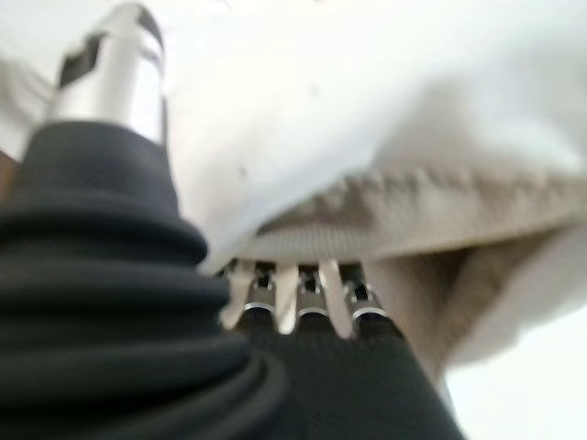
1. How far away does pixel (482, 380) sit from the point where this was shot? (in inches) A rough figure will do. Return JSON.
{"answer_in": 12}
